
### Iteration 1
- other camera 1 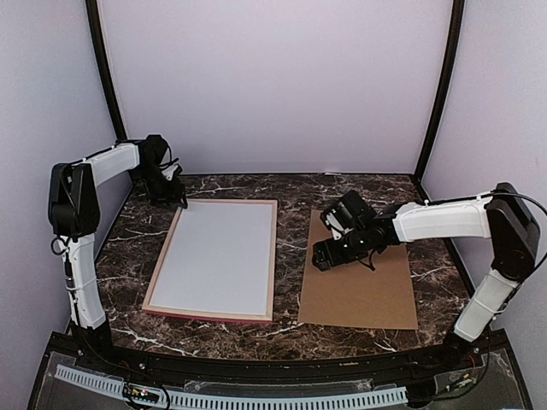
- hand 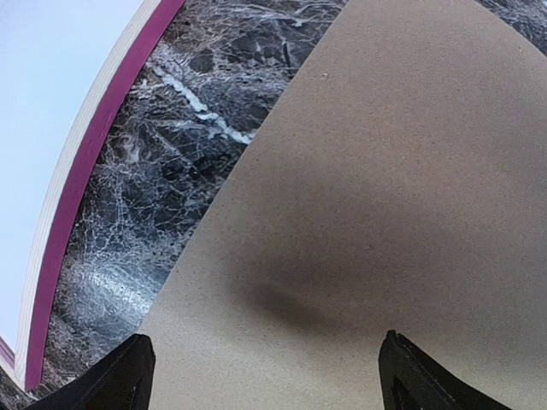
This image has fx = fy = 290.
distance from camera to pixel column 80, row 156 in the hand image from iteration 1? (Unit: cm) 14.6 centimeters
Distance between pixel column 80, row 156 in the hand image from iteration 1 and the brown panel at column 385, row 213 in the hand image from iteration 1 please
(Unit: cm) 16.9 centimeters

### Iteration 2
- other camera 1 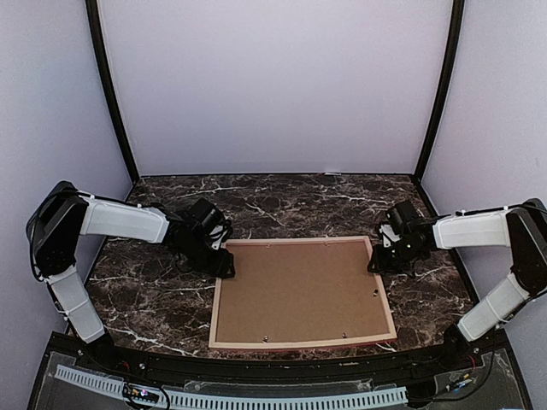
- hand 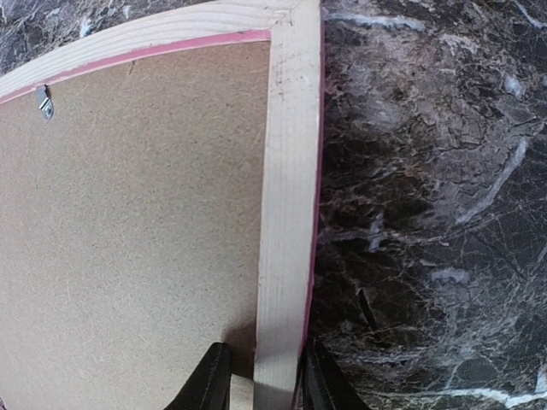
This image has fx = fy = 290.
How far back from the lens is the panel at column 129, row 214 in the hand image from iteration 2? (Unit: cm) 10.5 centimeters
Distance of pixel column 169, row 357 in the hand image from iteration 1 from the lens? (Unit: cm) 14.2 centimeters
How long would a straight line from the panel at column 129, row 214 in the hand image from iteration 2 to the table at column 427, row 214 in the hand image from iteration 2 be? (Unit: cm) 10.8 centimeters
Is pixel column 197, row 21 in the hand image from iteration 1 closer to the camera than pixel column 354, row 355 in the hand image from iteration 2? no
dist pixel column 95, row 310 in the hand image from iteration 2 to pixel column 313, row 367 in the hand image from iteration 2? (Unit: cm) 10.0 centimeters
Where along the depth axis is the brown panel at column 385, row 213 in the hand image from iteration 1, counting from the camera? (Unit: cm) 13.2 centimeters
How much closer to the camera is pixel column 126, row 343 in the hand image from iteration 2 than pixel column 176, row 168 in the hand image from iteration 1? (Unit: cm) 4.1 centimeters
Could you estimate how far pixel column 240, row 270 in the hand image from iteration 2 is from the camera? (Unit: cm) 9.8 centimeters
